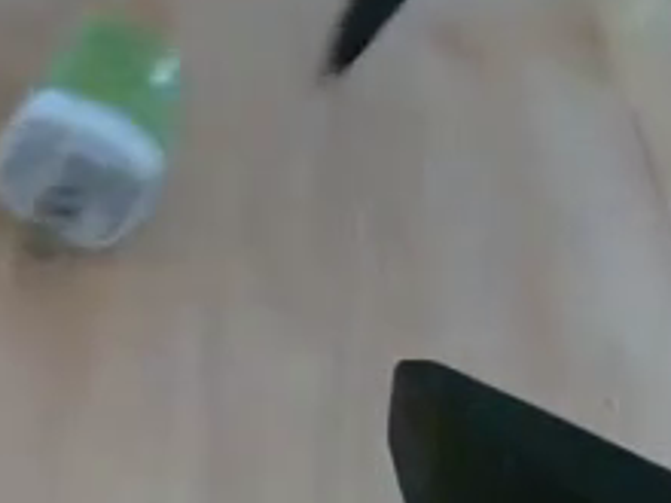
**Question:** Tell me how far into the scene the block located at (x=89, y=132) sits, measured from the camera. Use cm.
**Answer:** The block located at (x=89, y=132) sits about 16.5 cm away.

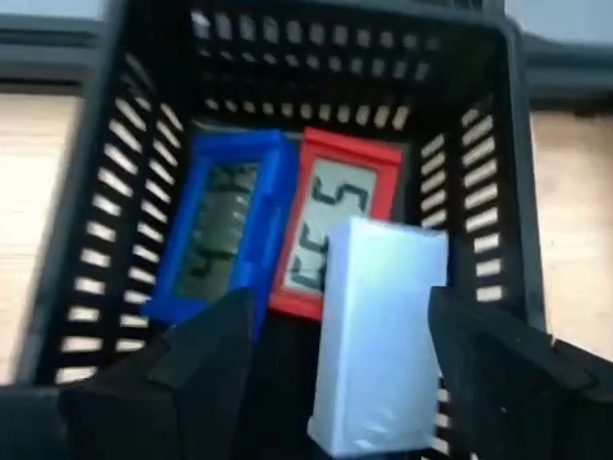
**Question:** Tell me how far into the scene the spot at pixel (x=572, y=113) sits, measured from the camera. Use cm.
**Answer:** The spot at pixel (x=572, y=113) sits about 17.8 cm away.

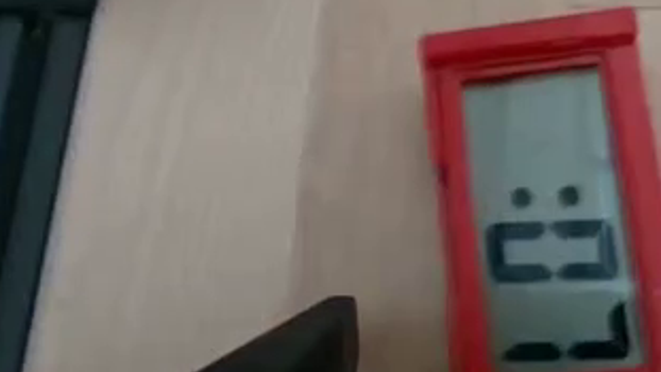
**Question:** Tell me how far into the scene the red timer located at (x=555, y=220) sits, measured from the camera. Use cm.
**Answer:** The red timer located at (x=555, y=220) sits about 10.2 cm away.

